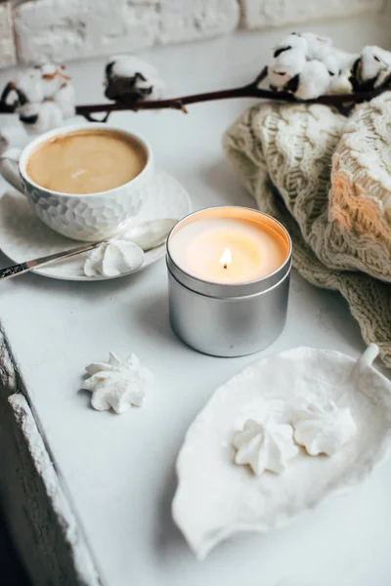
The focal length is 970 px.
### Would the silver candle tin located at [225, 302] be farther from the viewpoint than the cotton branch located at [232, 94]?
no

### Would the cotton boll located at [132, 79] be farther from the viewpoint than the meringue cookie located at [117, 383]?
yes

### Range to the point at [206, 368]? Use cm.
about 62.1 cm

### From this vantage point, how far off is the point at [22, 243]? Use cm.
about 69.3 cm

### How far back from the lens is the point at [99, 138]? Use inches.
about 28.2 in

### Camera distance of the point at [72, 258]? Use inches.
about 26.7 in

